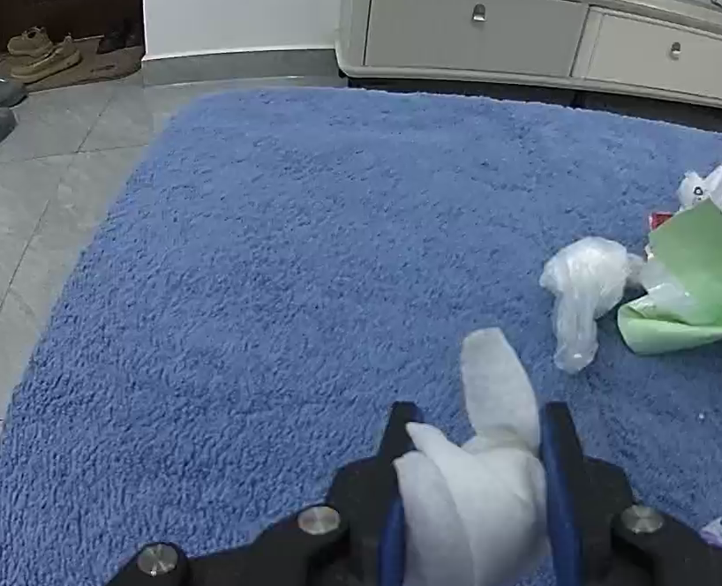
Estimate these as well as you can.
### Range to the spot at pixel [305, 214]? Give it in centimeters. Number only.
28.5

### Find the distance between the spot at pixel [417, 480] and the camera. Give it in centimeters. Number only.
9.4

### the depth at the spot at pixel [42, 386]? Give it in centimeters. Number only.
20.1

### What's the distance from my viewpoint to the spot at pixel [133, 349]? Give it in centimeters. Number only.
21.8

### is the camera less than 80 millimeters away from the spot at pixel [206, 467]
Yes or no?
No

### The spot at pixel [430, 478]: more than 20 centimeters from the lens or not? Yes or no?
No

